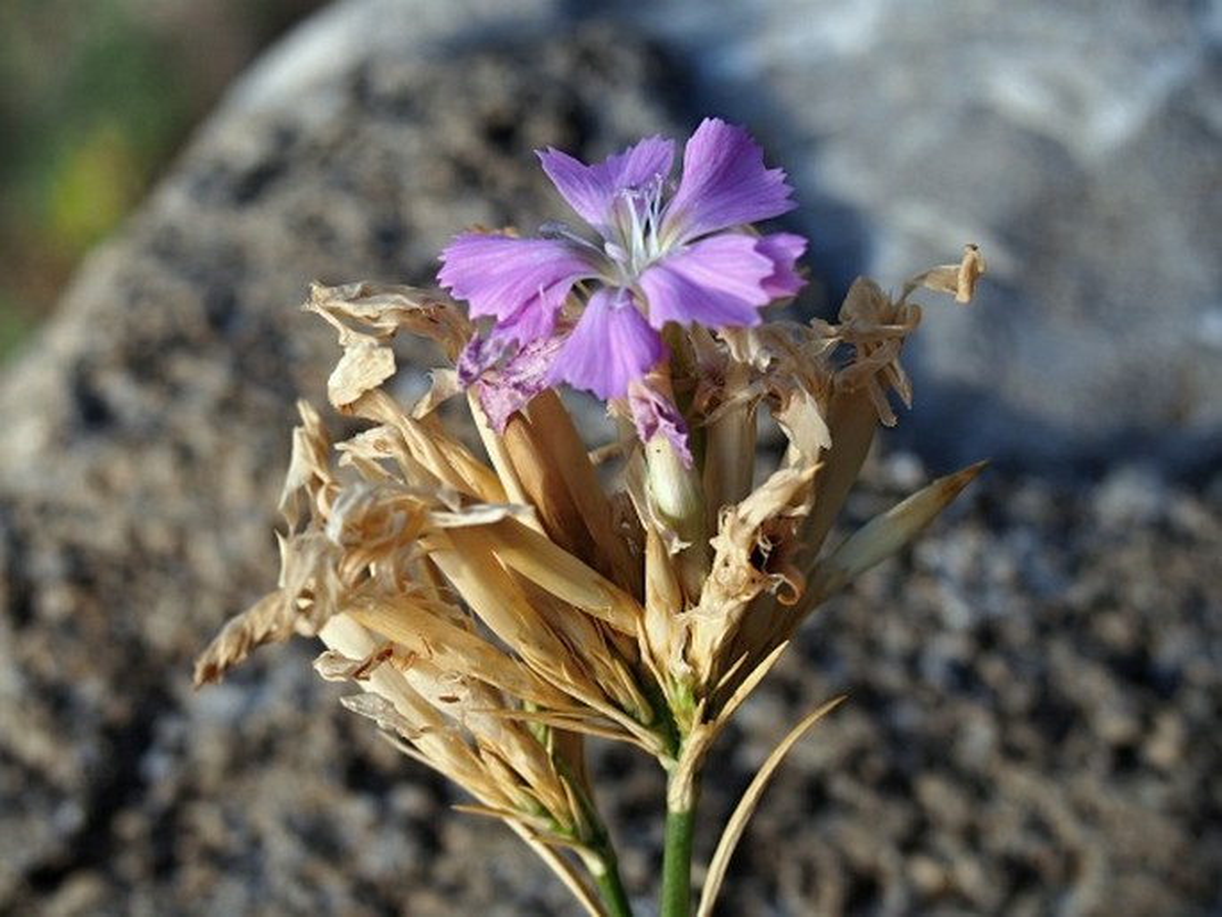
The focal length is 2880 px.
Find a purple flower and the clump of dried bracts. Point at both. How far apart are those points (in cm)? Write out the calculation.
Purple flower: at (625, 268), depth ≈ 17.7 cm
Clump of dried bracts: at (582, 564), depth ≈ 18.4 cm
Gap in the image plane ≈ 1.9 cm
Depth gap = 18.4 - 17.7 = 0.7 cm
Distance = sqrt(gap in the image plane^2 + depth gap^2) = sqrt(1.9^2 + 0.7^2) = 2.0 cm
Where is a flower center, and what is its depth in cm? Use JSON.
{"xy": [635, 229], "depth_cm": 17.9}
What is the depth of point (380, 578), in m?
0.180
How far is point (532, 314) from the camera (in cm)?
17.2
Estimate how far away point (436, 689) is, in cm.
19.1
